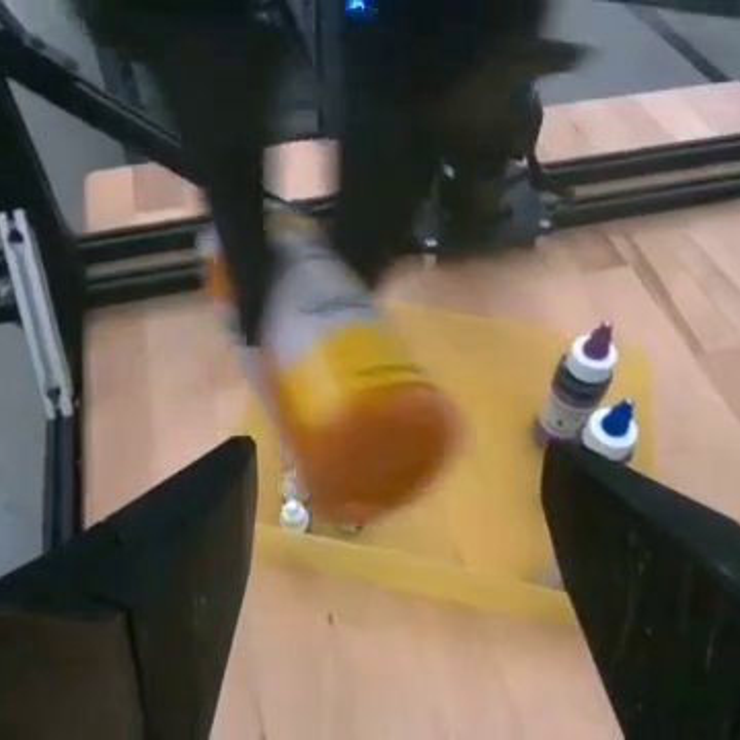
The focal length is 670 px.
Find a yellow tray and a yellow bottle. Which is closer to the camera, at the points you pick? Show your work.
Yellow tray: at (484, 572), depth ≈ 42.1 cm
Yellow bottle: at (360, 414), depth ≈ 12.4 cm
Comparison: 12.4 < 42.1
Answer: yellow bottle
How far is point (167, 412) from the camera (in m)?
0.502
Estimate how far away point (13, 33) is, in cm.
39.2
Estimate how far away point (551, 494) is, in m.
0.104
